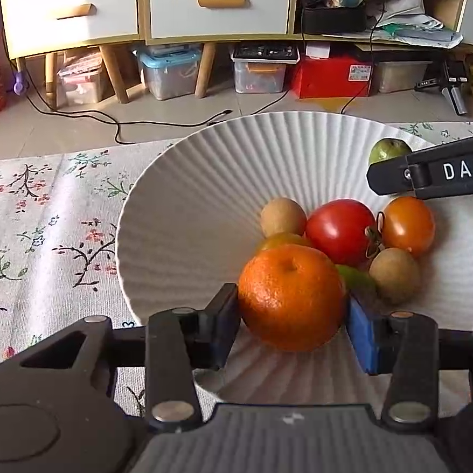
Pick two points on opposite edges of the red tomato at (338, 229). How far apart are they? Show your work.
Real size ≈ 3.3 cm
Edges: (307, 220), (368, 239)
Size in the image = sqrt((368 - 307)^2 + (239 - 220)^2) = 64 px
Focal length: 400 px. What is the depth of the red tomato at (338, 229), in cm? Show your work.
Distance from the camera = focal length * real size / size in the image = 400 * 3.3 / 64 = 20.6 cm
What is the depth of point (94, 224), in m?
0.221
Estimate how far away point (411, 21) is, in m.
1.061
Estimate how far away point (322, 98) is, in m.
1.149
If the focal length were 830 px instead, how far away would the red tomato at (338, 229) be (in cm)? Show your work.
Distance from the camera = focal length * real size / size in the image = 830 * 3.3 / 64 = 42.8 cm
